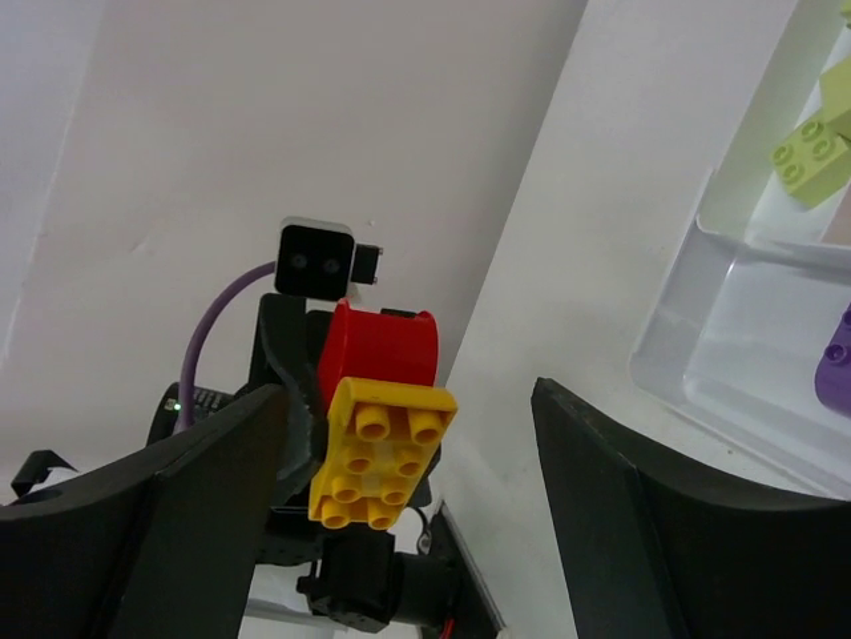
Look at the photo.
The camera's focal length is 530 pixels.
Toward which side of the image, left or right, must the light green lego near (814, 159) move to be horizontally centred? left
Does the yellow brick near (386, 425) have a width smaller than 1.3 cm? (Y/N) N
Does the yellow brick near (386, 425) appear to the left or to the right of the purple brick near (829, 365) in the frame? left
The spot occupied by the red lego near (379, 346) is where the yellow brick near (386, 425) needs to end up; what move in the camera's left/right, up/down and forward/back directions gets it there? left 0.4 cm / up 2.2 cm / forward 2.0 cm
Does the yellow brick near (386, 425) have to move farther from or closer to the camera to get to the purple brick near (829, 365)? farther
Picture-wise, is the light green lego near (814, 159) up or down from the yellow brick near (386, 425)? up
